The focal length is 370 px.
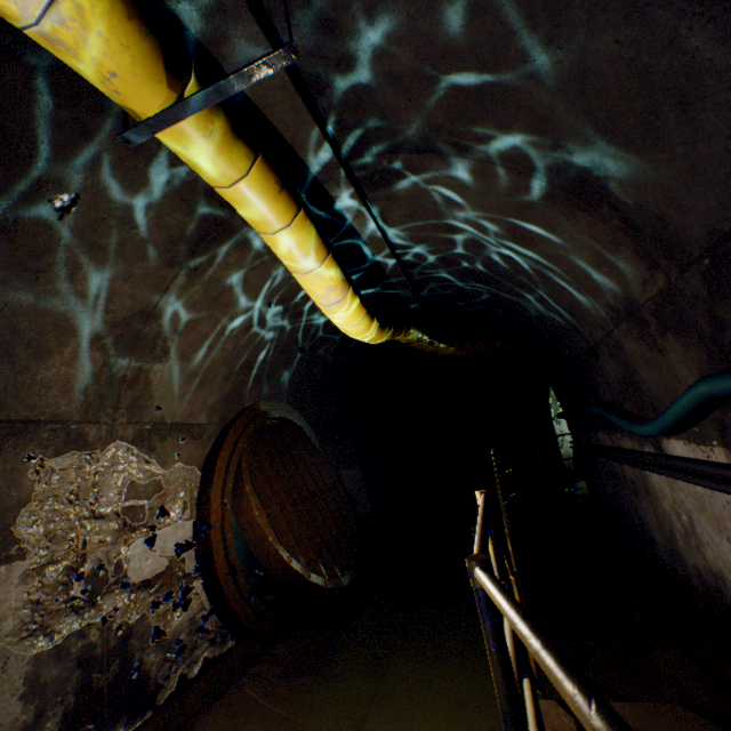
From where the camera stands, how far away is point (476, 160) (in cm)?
258

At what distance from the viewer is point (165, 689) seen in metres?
3.33

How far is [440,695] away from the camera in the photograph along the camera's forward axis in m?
3.84

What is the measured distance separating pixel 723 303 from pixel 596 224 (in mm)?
880

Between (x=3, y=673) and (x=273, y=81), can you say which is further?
(x=3, y=673)

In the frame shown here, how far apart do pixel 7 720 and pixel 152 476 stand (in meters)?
1.76

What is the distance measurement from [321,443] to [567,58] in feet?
21.7

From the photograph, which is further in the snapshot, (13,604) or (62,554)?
(62,554)

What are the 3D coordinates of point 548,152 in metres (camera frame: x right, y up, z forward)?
(1.08, 1.25, 2.15)

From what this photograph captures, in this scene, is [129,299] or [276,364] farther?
[276,364]

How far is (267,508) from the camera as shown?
14.6ft

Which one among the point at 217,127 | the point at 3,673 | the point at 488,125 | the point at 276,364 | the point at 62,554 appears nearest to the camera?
the point at 217,127

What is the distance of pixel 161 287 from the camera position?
3.33 m

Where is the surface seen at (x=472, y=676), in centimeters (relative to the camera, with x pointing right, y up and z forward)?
(118, -344, 404)

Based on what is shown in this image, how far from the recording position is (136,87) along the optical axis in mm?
1708

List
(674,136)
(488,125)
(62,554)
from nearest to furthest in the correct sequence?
1. (674,136)
2. (488,125)
3. (62,554)

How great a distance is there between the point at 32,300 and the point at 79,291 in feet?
0.96

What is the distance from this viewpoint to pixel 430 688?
13.0 feet

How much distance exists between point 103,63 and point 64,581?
3.40 m

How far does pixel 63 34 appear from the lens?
1473 mm

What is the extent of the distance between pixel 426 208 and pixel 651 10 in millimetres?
2245

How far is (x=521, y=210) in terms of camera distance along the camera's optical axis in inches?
112

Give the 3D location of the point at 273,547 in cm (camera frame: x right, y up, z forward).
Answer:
(-102, -201, 404)
